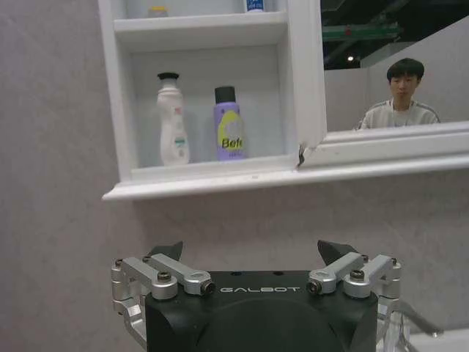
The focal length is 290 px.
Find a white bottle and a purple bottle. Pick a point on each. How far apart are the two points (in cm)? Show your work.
White bottle: at (173, 142), depth ~ 45.8 cm
Purple bottle: at (229, 122), depth ~ 46.8 cm
Offset across the image ~ 9.4 cm
Depth offset = 46.8 - 45.8 = 1.0 cm
Total distance = sqrt(offset across the image**2 + depth offset**2) = sqrt(9.4**2 + 1.0**2) = 9.5 cm
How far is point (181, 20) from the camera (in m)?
0.43
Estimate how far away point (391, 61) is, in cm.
49.6
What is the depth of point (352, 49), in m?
0.48
